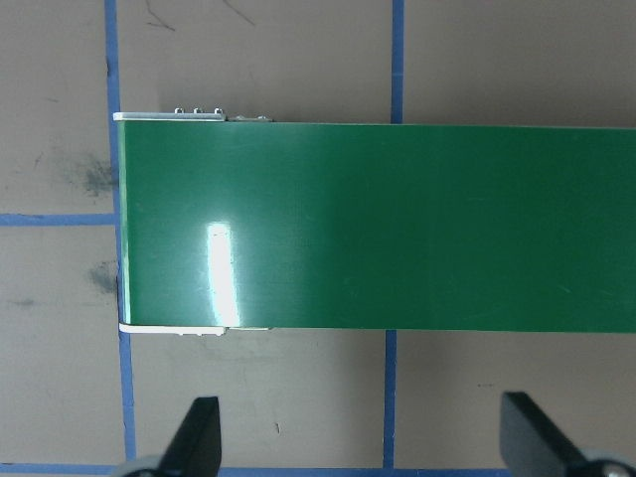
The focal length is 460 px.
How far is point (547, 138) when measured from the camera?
1.085 feet

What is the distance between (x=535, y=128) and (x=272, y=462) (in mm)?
365

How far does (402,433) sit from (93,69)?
1.393 feet

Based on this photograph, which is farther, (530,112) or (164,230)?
(530,112)

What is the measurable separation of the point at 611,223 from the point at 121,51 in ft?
1.361

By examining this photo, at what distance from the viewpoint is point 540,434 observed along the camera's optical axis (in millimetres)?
118

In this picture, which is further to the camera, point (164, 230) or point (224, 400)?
point (224, 400)

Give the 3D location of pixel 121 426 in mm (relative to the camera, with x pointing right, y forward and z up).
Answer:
(-188, 427, -178)

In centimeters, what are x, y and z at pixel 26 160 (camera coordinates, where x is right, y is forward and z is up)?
(-26.0, 40.1, 6.6)

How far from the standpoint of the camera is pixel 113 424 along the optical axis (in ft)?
1.400

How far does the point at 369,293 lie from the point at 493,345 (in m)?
0.151

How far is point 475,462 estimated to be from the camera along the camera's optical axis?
16.83 inches

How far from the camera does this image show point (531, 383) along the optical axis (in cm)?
41.9

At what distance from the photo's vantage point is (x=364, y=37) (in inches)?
15.24

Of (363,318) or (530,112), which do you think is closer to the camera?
(363,318)

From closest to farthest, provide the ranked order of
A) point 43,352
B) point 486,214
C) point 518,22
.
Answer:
point 486,214, point 518,22, point 43,352

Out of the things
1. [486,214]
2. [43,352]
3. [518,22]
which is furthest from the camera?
[43,352]

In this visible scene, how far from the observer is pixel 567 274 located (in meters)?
0.340

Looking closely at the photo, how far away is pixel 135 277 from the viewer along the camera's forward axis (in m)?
0.342

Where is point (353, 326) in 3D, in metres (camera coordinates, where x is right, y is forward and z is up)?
(0.022, 0.344, -0.068)

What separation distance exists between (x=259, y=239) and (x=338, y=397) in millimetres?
177

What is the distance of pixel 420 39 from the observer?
38.7cm

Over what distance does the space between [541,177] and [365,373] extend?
223mm
